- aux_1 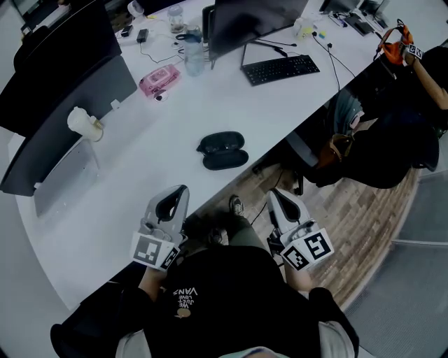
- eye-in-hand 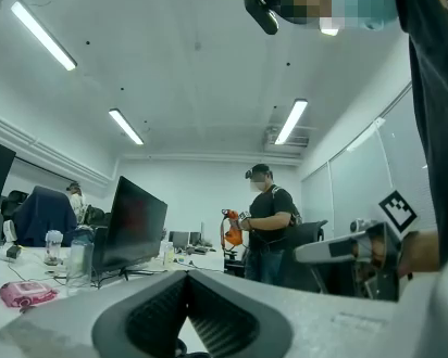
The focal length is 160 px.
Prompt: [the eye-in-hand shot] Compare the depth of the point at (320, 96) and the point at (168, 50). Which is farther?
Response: the point at (320, 96)

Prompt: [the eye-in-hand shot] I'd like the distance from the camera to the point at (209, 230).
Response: 3.47 metres

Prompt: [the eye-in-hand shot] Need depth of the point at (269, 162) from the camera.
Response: 3.81 metres

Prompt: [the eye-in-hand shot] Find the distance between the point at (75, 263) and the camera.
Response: 0.35 metres

